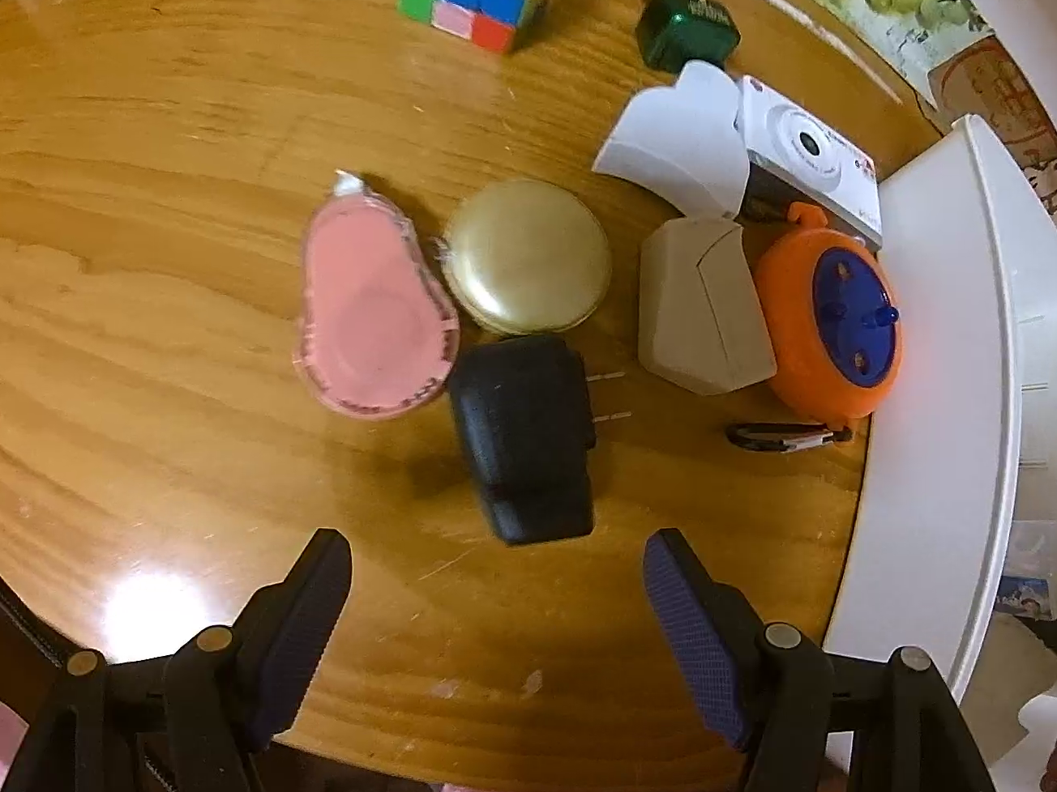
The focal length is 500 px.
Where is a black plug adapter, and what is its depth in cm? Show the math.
Location: (524, 433)
Edge pixels: (509, 339), (545, 543)
Span in the image = √((545 − 509)² + (543 − 339)²) = 207 px
Physical span ≈ 5.9 cm
Depth = focal length × physical span / span in the image = 500 × 5.9 / 207 = 14.3 cm
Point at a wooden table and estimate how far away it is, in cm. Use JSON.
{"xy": [85, 207], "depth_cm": 13.9}
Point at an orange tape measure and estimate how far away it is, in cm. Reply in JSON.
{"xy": [827, 319], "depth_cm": 14.6}
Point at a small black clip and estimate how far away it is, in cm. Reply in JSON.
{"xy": [787, 437], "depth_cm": 15.1}
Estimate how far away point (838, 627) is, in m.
0.17
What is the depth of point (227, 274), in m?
0.15
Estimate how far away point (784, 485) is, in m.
0.18
